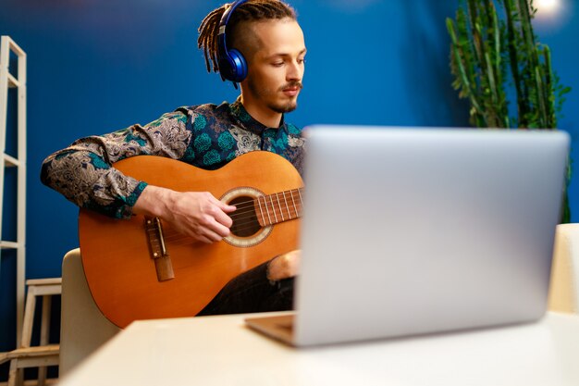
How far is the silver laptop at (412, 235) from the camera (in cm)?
54.5
